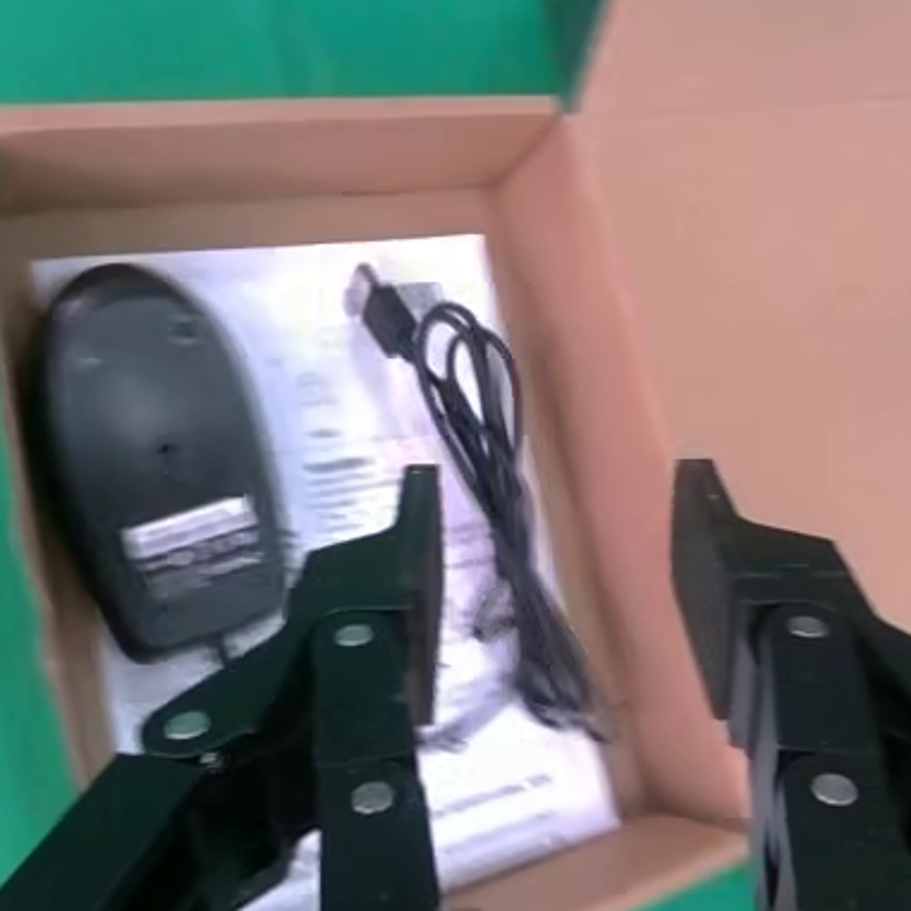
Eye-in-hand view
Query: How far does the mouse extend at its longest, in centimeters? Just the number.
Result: 10.8
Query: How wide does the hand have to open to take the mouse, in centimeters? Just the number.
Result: 5.9
